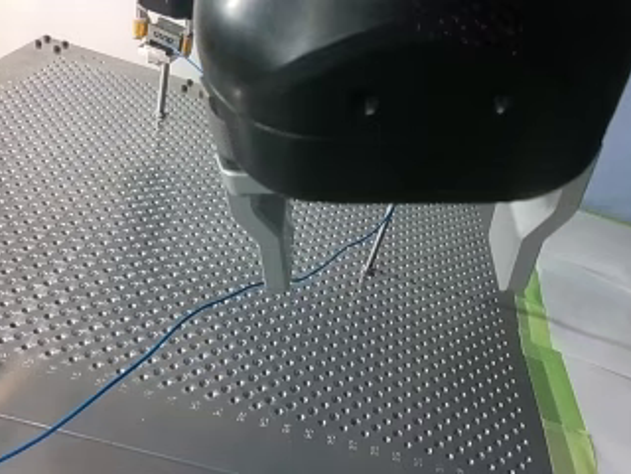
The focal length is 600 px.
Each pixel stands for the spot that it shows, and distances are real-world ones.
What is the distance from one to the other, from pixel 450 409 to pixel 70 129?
1.986 feet

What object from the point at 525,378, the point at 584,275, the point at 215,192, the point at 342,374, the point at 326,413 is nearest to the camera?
the point at 326,413

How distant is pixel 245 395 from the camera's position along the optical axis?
0.53 meters

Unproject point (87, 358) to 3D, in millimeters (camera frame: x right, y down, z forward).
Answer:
(-194, 104, 523)

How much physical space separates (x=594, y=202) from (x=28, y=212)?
101.0 cm

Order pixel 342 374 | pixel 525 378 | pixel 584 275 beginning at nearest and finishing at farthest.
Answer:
1. pixel 342 374
2. pixel 525 378
3. pixel 584 275

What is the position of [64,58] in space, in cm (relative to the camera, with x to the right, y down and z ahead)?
(-40.0, -28.5, 99.4)

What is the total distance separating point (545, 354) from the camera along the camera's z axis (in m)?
0.69

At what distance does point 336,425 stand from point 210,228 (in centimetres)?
30.0

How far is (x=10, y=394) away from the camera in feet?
1.56

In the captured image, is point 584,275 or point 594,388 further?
point 584,275

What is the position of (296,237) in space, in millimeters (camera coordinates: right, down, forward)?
(-23, 1, 751)

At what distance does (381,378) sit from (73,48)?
2.592ft

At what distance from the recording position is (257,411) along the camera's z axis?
1.706 ft

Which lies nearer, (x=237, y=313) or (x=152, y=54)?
(x=237, y=313)

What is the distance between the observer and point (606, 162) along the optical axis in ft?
4.04

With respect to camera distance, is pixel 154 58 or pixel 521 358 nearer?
pixel 521 358

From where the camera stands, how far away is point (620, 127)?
1.28 m

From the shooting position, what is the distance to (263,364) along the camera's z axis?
22.33 inches

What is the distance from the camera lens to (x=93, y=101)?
90.3 centimetres

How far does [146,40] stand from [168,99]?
0.509 ft

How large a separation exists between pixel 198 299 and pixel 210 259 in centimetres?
6.8

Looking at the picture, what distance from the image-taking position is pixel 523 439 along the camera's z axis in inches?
22.50
